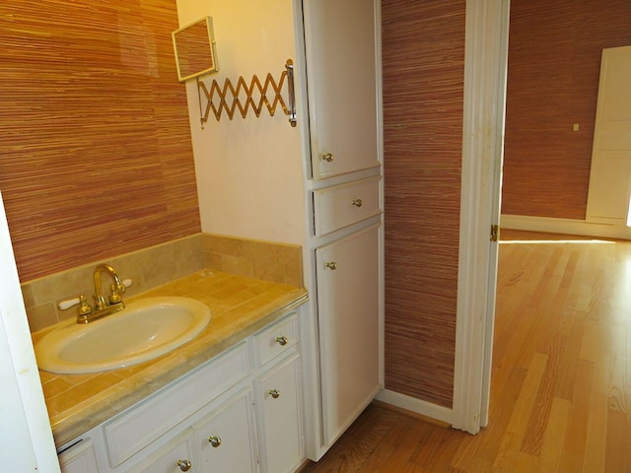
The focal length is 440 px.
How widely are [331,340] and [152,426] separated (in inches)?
31.1

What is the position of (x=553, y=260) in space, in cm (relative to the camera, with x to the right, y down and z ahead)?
(235, 24, 431)

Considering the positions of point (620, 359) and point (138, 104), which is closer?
point (138, 104)

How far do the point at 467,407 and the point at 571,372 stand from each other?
873 mm

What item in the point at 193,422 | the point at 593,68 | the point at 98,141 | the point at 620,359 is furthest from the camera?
the point at 593,68

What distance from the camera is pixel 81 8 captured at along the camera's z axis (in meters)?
1.39

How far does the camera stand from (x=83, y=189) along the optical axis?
144 centimetres

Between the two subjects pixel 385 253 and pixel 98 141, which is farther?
pixel 385 253

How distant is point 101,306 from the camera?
4.67 feet

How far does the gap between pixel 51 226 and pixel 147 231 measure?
13.8 inches

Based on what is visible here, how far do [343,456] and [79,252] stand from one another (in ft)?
4.45

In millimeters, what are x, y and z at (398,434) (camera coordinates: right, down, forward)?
(387, 918, 2031)

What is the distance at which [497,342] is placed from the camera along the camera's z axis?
111 inches

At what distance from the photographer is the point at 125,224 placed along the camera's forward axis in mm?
1586

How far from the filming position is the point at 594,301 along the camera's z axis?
3.34 metres

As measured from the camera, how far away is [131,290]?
5.26ft

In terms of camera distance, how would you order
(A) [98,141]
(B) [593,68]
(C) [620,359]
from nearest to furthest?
1. (A) [98,141]
2. (C) [620,359]
3. (B) [593,68]

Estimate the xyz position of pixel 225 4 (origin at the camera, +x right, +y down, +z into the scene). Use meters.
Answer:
(-0.32, -0.82, 1.54)

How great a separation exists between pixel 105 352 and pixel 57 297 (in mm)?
238

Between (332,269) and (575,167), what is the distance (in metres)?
4.57

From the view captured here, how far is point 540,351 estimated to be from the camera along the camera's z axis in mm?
2689

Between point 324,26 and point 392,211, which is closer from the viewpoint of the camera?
point 324,26

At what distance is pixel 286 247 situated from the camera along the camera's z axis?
63.4 inches
